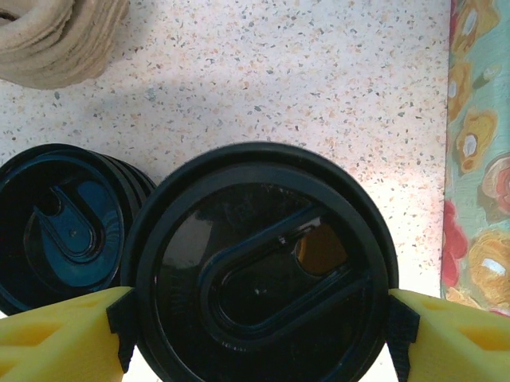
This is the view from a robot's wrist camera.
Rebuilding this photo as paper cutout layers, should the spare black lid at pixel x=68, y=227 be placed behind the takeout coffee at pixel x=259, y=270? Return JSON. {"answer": "yes"}
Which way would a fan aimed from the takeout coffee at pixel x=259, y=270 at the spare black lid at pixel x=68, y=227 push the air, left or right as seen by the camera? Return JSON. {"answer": "left"}
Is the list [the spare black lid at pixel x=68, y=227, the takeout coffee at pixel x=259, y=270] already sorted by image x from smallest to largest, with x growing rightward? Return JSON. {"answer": "yes"}
